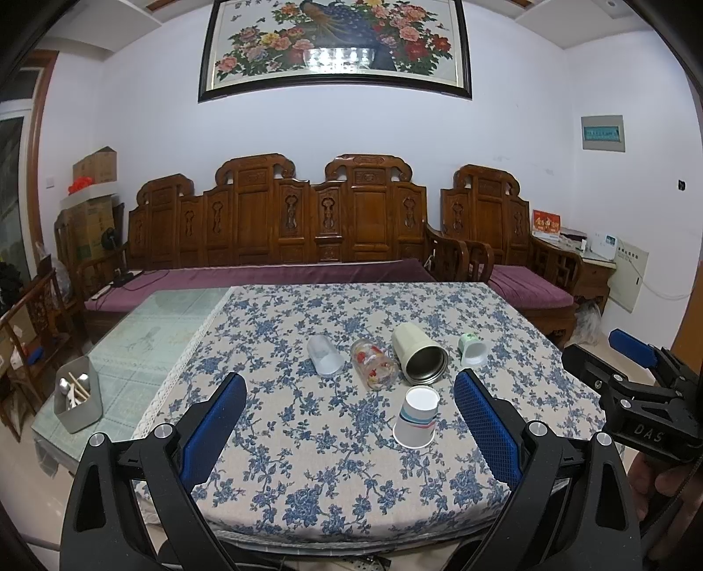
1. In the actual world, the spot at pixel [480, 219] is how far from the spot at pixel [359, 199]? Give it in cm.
Just about 80 centimetres.
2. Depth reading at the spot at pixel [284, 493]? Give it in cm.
30 centimetres from the camera.
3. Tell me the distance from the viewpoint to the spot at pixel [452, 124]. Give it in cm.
Looks like 140 centimetres.
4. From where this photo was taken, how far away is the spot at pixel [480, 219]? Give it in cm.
159 centimetres from the camera.
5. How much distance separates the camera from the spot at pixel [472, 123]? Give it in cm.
139 centimetres from the camera.
